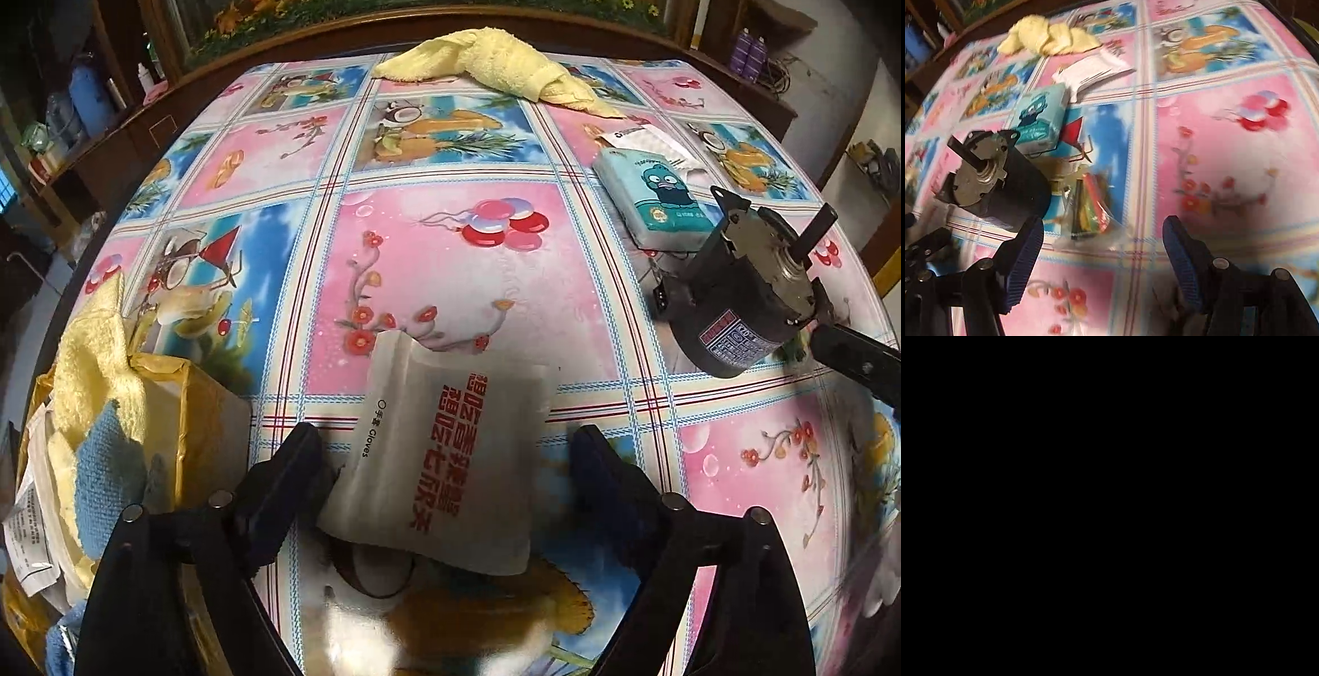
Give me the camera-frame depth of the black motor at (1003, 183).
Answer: Roughly 124 mm.
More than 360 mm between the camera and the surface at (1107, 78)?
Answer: No.
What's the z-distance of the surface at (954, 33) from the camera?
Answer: Roughly 997 mm from the viewpoint.
